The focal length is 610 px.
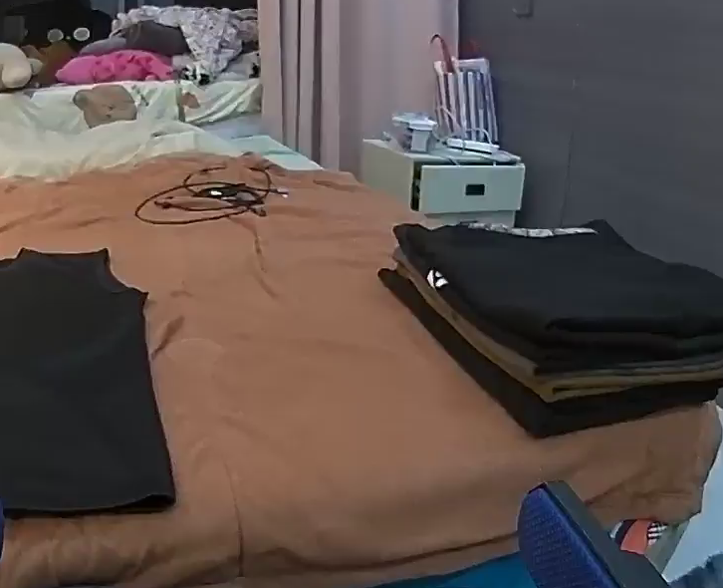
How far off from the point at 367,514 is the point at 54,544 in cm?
17.8

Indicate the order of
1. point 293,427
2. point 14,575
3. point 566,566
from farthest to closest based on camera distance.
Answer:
point 293,427 → point 14,575 → point 566,566

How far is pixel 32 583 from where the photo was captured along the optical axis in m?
0.27

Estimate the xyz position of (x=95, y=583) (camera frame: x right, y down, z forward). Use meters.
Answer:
(-0.134, 0.152, 0.281)

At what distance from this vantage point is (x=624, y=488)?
452 millimetres

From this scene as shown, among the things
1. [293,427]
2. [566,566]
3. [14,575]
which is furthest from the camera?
[293,427]

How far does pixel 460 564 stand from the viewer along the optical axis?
391 mm

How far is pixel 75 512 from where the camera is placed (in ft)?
0.95

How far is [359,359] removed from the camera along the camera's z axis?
488 mm

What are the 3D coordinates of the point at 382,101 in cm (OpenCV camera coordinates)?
(7.9, -60.4, 191.9)

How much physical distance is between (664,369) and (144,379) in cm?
38.4

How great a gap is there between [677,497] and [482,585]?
0.681 ft

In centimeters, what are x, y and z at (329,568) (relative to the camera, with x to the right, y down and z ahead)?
(-1.5, 16.5, 35.4)

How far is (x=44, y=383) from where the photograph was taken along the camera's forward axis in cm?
40.5

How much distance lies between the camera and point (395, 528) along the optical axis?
1.185 feet

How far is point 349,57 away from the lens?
1841mm

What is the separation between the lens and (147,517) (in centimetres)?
30.0

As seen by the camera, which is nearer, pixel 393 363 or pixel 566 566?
pixel 566 566

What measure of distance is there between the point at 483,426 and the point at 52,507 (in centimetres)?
27.3

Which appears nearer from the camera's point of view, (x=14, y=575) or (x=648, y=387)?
(x=14, y=575)

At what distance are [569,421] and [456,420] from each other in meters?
0.08

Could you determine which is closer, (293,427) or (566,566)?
(566,566)

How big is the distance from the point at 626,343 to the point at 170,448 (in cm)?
31.3
